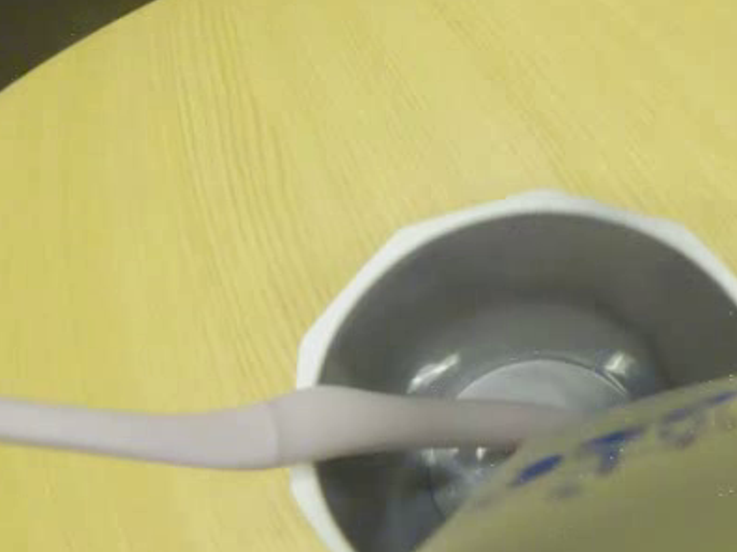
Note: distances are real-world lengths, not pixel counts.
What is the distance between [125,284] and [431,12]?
0.234 m

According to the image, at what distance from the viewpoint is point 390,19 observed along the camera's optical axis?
12.62 inches

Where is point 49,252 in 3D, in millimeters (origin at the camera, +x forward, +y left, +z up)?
(314, 188, 21)

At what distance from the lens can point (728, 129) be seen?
248 millimetres

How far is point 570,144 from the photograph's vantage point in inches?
10.29

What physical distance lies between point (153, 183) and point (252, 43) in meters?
0.114

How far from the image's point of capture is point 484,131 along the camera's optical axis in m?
0.273

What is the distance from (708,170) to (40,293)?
0.355 m

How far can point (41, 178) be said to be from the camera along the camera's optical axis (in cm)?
34.3

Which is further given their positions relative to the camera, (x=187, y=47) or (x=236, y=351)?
(x=187, y=47)

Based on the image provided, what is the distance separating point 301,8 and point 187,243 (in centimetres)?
18.4

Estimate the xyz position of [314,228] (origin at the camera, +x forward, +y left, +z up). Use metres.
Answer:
(0.271, 0.025, 0.025)

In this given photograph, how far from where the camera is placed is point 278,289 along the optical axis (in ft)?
0.867

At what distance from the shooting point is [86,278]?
29.6 centimetres

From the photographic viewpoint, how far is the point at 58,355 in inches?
11.29
